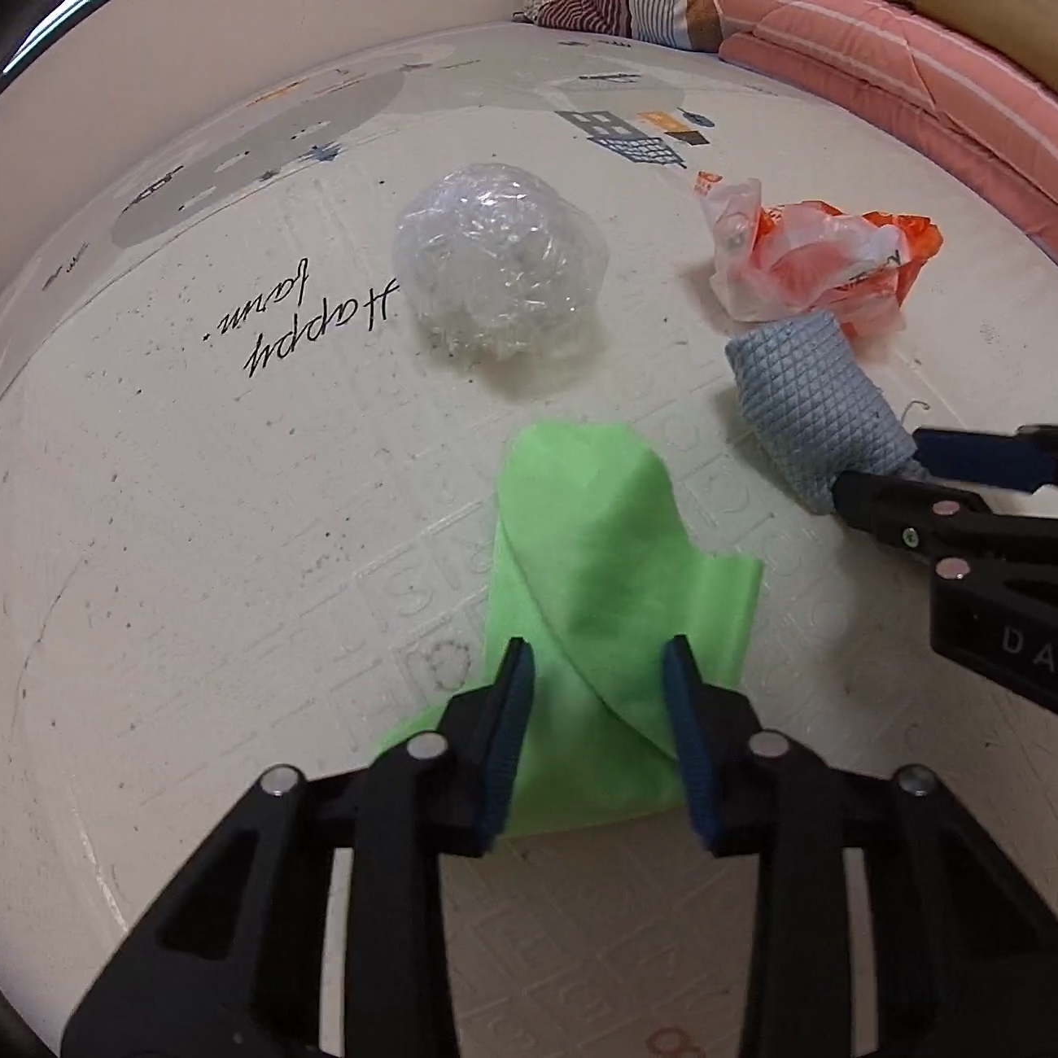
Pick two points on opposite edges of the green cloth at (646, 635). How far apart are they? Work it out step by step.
Actual size ≈ 7.0 cm
Opposite edges: (485, 623), (746, 644)
Size in pixels = sqrt((746 - 485)^2 + (644 - 623)^2) = 262 px
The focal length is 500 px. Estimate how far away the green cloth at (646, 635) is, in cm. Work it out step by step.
Distance from the camera = focal length * actual size / size in pixels = 500 * 7.0 / 262 = 13.4 cm
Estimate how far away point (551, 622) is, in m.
0.123
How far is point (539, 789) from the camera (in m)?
0.107
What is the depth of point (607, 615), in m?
0.124
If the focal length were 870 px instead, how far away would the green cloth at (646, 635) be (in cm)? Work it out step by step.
Distance from the camera = focal length * actual size / size in pixels = 870 * 7.0 / 262 = 23.2 cm
